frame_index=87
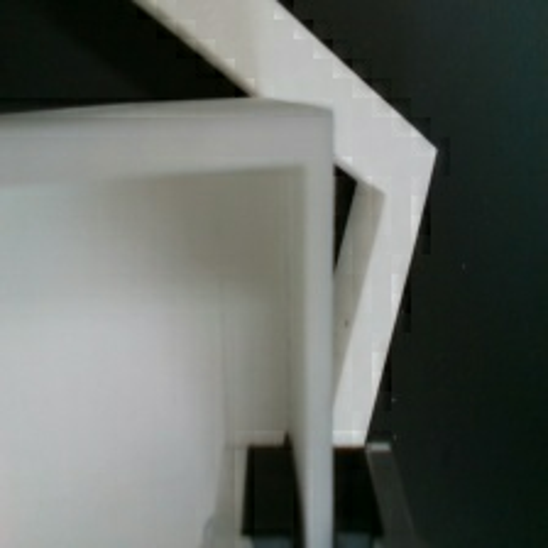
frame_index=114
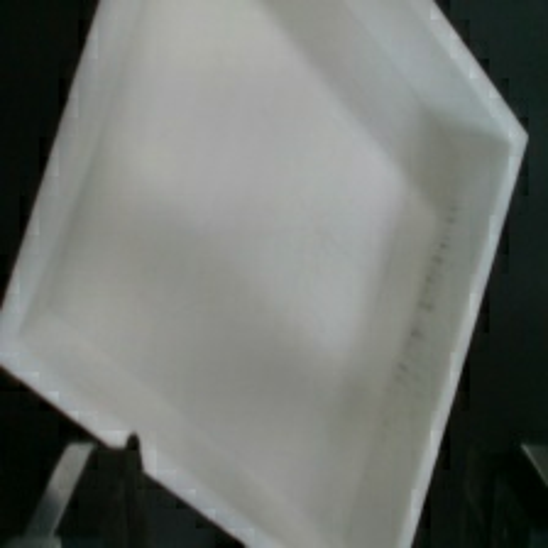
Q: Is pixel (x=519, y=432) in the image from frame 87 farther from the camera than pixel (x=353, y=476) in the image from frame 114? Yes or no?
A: yes
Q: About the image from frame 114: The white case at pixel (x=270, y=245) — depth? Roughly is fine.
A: approximately 5 in
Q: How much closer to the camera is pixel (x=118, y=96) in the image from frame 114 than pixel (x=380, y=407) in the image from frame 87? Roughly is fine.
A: 4 in
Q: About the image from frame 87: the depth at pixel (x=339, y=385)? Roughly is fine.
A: approximately 7 in
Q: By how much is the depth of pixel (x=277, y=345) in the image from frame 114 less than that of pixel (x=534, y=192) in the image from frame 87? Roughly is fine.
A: 4 in
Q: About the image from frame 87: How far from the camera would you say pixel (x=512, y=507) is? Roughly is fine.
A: approximately 10 in
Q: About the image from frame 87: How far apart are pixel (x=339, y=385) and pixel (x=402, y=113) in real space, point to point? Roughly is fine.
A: approximately 3 in
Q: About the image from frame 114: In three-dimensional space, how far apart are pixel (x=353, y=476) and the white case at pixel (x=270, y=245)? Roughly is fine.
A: approximately 2 in
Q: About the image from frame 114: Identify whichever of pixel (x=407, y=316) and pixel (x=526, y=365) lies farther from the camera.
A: pixel (x=526, y=365)
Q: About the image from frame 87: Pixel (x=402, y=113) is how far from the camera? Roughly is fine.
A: approximately 8 in
